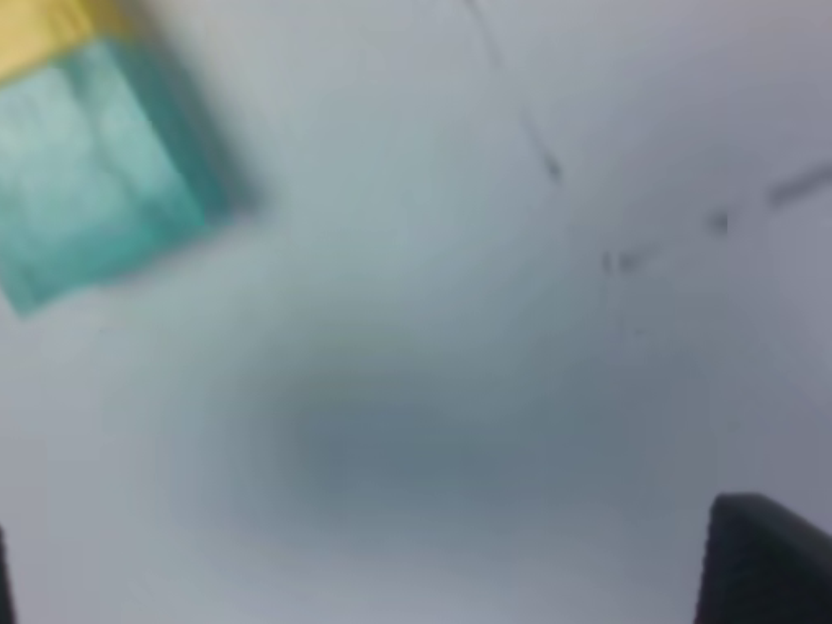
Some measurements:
Input: Does the left half of the photo contain more or less of the teal cube located at 74,173 than the right half?
Output: more
Input: When the teal cube located at 74,173 is dragged toward the photo's centre, which side of it trails, left or right?
Output: left
